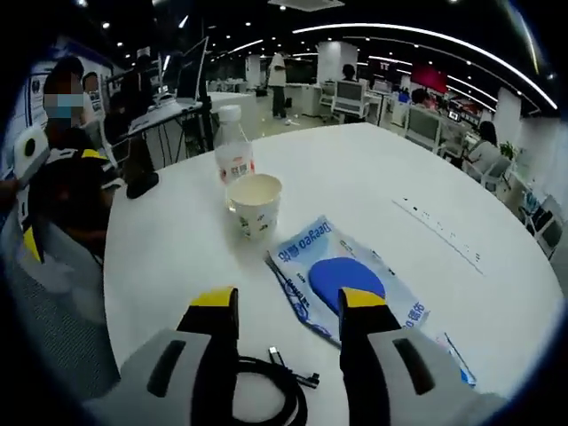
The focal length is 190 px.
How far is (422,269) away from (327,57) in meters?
6.25

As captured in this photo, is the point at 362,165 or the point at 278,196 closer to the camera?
the point at 278,196

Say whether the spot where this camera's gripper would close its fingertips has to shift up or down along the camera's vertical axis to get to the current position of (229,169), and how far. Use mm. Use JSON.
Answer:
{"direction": "up", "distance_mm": 115}

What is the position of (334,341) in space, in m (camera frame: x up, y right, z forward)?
(-0.147, 0.052, 0.167)

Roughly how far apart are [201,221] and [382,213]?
1.103 ft

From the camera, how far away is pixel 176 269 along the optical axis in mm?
227

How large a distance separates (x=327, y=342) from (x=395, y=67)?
12.413 ft

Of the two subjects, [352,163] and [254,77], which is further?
[254,77]

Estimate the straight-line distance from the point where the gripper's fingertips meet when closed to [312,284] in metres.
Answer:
0.10

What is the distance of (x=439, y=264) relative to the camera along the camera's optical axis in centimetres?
23.6

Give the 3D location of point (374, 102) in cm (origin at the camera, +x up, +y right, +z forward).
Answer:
(208.8, 170.0, 293.6)

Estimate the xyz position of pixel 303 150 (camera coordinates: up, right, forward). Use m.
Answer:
(0.177, 0.046, 0.541)

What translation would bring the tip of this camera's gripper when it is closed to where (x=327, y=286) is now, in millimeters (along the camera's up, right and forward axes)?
(-38, 38, 84)

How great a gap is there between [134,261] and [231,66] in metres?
6.30

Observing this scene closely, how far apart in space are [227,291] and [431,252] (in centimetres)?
33.5

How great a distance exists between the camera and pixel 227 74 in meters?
4.43

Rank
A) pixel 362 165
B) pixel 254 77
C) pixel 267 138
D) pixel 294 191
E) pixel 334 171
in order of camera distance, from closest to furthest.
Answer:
pixel 294 191, pixel 334 171, pixel 362 165, pixel 267 138, pixel 254 77

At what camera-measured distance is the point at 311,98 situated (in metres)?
3.58

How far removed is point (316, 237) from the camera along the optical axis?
0.27 m

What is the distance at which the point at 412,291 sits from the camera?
206 millimetres

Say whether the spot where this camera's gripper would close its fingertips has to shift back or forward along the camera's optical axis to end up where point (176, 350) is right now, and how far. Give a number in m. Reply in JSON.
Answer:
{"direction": "back", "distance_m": 0.081}

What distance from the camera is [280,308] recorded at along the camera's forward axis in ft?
0.66

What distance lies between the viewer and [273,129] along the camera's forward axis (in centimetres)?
305.1

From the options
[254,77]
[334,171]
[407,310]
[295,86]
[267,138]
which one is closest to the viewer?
[407,310]

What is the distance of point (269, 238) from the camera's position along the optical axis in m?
0.28

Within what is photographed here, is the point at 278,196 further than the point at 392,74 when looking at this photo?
No

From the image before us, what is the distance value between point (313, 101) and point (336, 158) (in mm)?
3850
